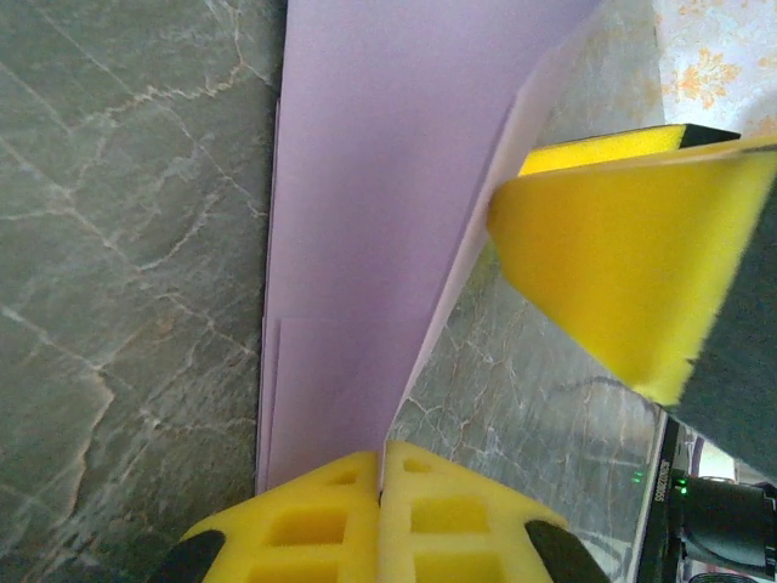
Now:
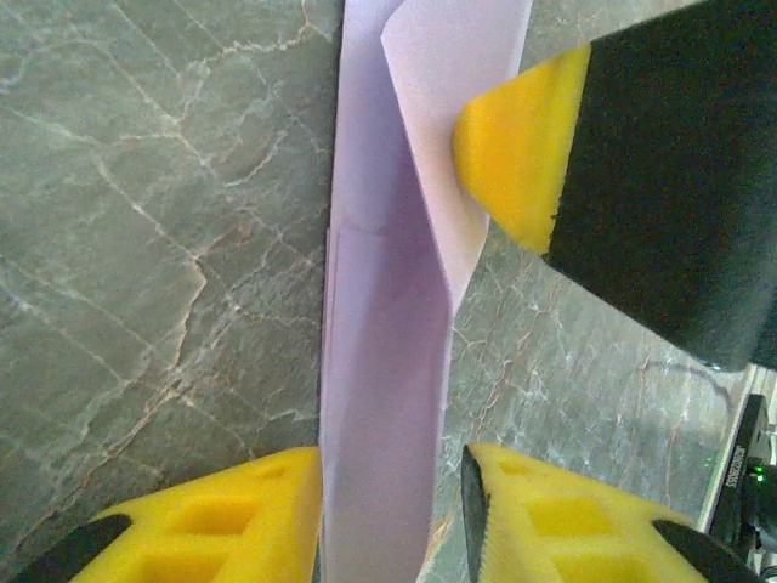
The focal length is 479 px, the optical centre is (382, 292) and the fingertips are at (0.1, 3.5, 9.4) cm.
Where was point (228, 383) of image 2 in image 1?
[146, 521]
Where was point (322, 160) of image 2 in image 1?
[261, 226]
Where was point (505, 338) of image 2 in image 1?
[462, 398]
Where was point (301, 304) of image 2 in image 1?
[239, 402]
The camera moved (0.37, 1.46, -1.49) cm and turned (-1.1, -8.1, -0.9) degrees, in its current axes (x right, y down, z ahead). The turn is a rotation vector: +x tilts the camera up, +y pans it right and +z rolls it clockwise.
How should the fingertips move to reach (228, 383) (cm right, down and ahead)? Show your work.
In image 1: (146, 521)
Lens distortion: small
With the camera's turn undone = (146, 521) rotated by (1.1, 8.1, 0.9) degrees = (224, 494)
Parallax in y = 494 − 383 = 111 px
Pixels from centre = 494 − 292 = 202 px
Depth = (focal length × move down − pixels from centre × move ahead) / parallax = (479 × 1.46 − 202 × (-1.49)) / 111 = (699.34 − (-300.98)) / 111 = 1000.32 / 111 = 9.0 cm
Right of the camera = (x − centre x) × depth / focal length = (228 − 382) × 9.0 / 479 = -2.9 cm
Down from the camera = (y − centre y) × depth / focal length = (383 − 292) × 9.0 / 479 = 1.7 cm
From the fingertips = (right, down, depth) − fingertips = (-2.9, 1.7, 9.0) − (0.1, 3.5, 9.4) = (-3.0, -1.8, -0.4) cm
Would closing now pinch that exact spot? no
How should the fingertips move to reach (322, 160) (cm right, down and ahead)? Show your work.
In image 1: (261, 226)
Lens distortion: small
With the camera's turn undone = (261, 226) rotated by (1.1, 8.1, 0.9) degrees = (332, 217)
Parallax in y = 217 − 160 = 57 px
Pixels from centre = 217 − 292 = -75 px
Depth = (focal length × move down − pixels from centre × move ahead) / parallax = (479 × 1.46 − (-75) × (-1.49)) / 57 = (699.34 − 111.75) / 57 = 587.59 / 57 = 10.3 cm
Right of the camera = (x − centre x) × depth / focal length = (322 − 382) × 10.3 / 479 = -1.3 cm
Down from the camera = (y − centre y) × depth / focal length = (160 − 292) × 10.3 / 479 = -2.8 cm
From the fingertips = (right, down, depth) − fingertips = (-1.3, -2.8, 10.3) − (0.1, 3.5, 9.4) = (-1.4, -6.3, 0.9) cm
Would closing now pinch that exact spot? no
